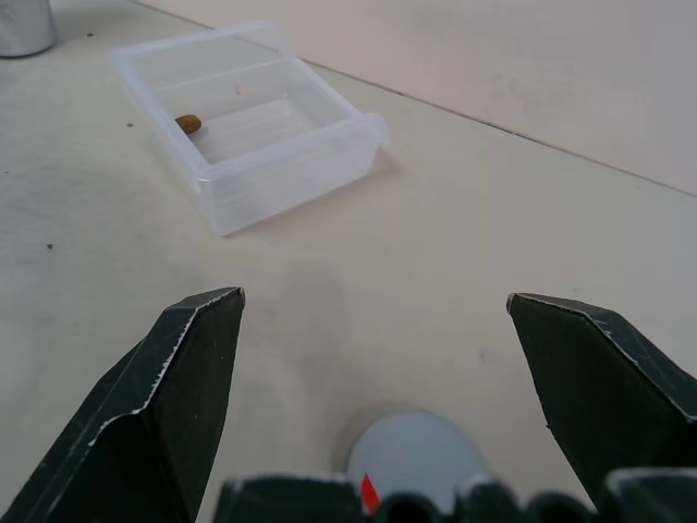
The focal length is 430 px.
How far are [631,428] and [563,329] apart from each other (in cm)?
2.1

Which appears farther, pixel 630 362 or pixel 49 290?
pixel 49 290

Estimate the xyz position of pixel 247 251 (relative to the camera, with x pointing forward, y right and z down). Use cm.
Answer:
(20.3, -4.4, -0.5)

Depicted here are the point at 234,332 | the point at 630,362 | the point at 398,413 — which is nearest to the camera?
the point at 630,362

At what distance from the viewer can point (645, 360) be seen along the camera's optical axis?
2.59 inches

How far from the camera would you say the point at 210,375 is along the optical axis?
0.079m

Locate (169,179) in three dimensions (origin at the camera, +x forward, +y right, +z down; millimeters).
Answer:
(226, -90, -43)

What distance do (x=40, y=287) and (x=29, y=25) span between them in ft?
0.695

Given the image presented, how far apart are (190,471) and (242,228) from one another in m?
0.153

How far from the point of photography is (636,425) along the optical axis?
2.52 inches

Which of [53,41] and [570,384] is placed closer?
[570,384]

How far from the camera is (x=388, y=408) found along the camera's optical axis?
162 millimetres

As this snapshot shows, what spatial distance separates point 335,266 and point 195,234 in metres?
0.069

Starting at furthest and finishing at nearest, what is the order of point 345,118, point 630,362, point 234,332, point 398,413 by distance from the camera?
1. point 345,118
2. point 398,413
3. point 234,332
4. point 630,362

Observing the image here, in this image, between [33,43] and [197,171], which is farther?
[33,43]

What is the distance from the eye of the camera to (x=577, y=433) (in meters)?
0.078

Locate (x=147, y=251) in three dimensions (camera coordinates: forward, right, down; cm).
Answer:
(19.6, -8.8, -0.5)

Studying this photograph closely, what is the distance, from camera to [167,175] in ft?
0.746

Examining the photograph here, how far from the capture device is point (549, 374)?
8.7 centimetres

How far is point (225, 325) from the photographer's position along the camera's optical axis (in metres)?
0.091

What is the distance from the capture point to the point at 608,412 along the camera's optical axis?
69 millimetres

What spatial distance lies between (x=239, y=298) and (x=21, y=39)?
29.7cm

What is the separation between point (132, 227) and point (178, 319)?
0.150 metres
